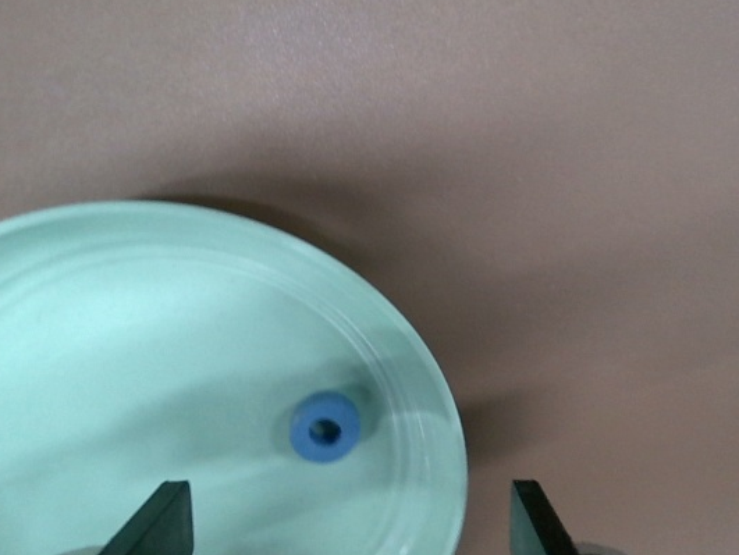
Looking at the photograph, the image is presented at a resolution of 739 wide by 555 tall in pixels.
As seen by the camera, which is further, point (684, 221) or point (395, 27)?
point (684, 221)

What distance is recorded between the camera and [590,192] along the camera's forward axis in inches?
7.37

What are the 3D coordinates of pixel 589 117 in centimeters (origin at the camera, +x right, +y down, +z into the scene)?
(7.4, -5.4, 18.0)

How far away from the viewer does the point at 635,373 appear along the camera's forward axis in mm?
208

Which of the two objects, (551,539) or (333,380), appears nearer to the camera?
(551,539)

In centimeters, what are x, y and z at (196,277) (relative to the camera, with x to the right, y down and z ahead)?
(-5.4, 0.0, 16.9)

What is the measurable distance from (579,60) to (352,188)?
0.281 feet

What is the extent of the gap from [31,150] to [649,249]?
0.682 feet

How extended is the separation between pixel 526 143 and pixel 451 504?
0.414 ft

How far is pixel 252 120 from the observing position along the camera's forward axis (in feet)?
0.551

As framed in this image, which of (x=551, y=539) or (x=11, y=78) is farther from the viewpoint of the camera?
(x=11, y=78)

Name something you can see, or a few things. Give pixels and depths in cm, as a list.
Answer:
- green plate (64,367): 17.3 cm

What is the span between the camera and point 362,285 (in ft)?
0.524

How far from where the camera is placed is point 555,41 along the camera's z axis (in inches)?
6.81

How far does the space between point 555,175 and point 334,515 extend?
146 mm

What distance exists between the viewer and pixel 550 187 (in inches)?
7.28

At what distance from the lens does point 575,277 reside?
0.638ft

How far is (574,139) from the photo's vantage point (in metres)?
0.182
